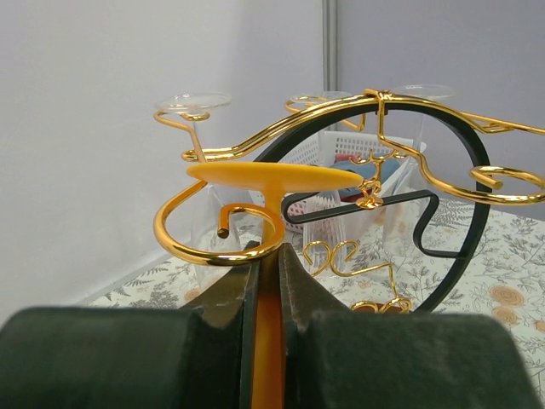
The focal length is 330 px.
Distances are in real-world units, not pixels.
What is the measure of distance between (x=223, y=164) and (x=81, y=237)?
471 mm

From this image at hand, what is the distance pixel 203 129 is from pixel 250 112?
0.120 meters

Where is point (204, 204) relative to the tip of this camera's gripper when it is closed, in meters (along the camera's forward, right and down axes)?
(0.501, -0.132, -0.026)

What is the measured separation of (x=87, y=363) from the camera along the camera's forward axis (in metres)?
0.031

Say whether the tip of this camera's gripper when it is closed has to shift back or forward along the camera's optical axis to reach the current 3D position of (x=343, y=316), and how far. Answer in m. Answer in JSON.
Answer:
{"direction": "back", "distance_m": 0.115}

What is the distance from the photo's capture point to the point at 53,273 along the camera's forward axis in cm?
47.9

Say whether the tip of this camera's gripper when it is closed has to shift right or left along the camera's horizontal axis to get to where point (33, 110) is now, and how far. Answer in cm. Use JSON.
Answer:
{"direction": "left", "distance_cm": 29.8}

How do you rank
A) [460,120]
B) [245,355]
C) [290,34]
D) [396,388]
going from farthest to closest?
[290,34]
[460,120]
[245,355]
[396,388]

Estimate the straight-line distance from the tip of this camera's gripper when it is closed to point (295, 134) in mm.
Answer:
100

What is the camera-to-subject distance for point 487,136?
0.645 meters

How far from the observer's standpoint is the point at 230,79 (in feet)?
2.023

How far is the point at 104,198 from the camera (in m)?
0.505

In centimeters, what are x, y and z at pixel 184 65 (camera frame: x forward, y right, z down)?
(54.1, -14.8, -23.6)

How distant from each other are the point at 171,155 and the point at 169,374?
575 mm

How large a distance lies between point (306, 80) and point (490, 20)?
0.366m

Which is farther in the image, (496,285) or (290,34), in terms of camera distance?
(290,34)

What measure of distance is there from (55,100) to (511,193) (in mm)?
789

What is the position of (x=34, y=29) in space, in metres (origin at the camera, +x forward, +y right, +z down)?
(0.390, -0.285, -0.213)

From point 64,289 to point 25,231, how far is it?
10.9 cm

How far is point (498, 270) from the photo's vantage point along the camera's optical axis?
0.482m

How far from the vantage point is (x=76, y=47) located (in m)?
0.424

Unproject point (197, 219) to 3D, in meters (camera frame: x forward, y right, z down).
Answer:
(0.649, -0.151, 0.021)

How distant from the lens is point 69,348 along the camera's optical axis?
0.032 m

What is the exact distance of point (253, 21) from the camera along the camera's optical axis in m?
0.619

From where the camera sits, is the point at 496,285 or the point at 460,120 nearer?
the point at 460,120

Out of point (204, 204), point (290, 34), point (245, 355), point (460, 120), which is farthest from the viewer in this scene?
point (290, 34)

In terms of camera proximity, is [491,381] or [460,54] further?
[460,54]
